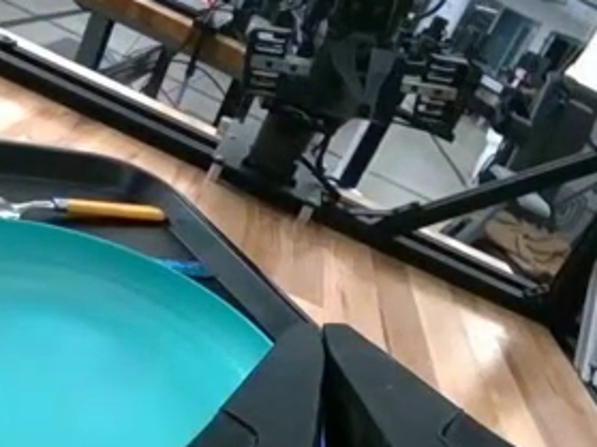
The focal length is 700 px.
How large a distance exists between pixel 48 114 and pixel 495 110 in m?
1.46

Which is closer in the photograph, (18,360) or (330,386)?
(330,386)

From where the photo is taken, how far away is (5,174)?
527mm

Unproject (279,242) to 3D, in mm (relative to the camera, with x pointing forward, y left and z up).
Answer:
(683, 20, -19)

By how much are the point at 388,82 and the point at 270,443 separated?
55.6 cm

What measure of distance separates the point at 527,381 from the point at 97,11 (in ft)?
5.14

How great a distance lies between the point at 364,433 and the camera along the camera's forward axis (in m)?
0.08

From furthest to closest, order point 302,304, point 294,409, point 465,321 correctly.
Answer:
point 465,321
point 302,304
point 294,409

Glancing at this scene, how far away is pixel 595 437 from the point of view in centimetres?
62.0

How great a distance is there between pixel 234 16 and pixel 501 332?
138.6 centimetres

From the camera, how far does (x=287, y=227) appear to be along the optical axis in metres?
0.73

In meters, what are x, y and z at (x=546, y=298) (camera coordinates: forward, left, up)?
(0.827, -0.291, -0.089)

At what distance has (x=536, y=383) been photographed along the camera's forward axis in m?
0.67

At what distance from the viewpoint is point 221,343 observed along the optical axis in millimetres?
388

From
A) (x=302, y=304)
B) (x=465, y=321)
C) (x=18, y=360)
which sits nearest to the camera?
(x=18, y=360)

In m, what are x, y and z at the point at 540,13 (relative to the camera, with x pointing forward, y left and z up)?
(4.876, -1.660, 1.444)

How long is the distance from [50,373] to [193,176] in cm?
42.9

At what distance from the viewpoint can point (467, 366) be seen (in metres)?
0.63

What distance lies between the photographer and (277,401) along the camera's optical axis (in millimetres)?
77

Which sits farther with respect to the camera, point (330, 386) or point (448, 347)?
point (448, 347)

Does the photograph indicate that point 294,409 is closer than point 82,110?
Yes

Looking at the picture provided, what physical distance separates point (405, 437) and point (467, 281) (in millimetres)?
772

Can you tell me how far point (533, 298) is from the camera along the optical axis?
0.83 m
